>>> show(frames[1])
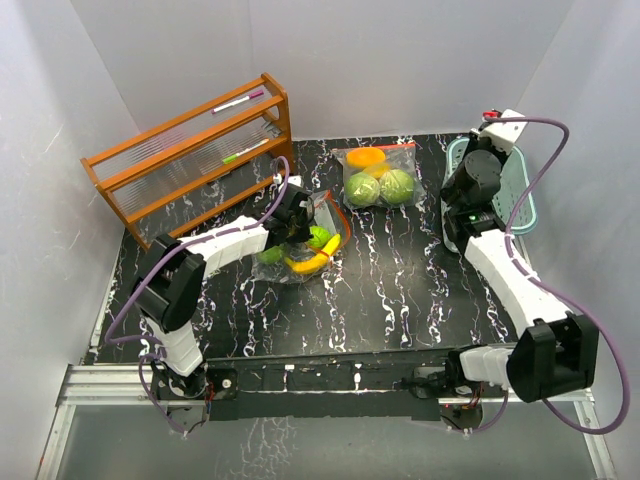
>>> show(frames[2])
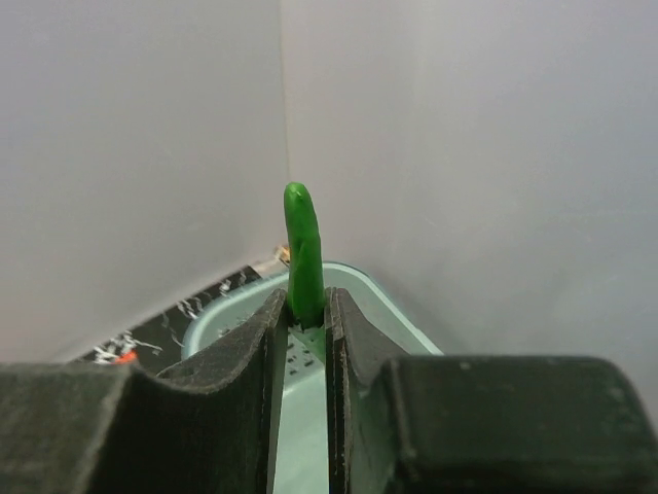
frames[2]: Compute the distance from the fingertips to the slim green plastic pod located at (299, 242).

about 1.4 inches

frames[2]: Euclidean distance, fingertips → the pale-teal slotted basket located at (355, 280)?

about 11.0 inches

